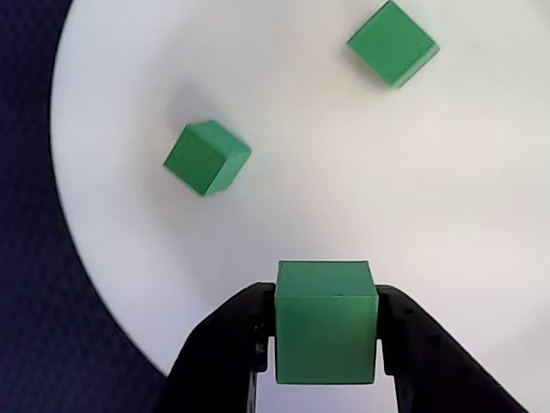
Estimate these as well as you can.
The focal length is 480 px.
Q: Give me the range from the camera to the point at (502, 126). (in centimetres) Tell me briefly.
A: The depth of the point at (502, 126) is 15.9 centimetres.
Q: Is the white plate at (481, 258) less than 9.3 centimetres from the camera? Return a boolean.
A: false
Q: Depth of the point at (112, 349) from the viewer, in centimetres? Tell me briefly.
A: Seen from the camera, the point at (112, 349) lies at a depth of 21.1 centimetres.
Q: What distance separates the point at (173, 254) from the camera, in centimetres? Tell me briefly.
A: Relative to the camera, the point at (173, 254) sits at a depth of 20.6 centimetres.
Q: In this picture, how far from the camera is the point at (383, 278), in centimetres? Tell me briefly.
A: The camera sees the point at (383, 278) at a depth of 18.3 centimetres.
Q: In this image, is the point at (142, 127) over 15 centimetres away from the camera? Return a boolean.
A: true
